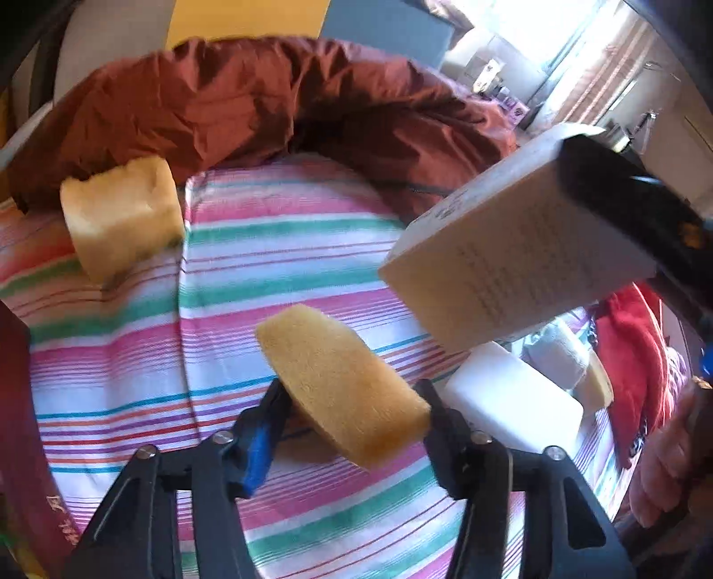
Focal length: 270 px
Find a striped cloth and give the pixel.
(276,250)
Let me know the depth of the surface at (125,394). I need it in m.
0.100 m
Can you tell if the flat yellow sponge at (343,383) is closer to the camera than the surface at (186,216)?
yes
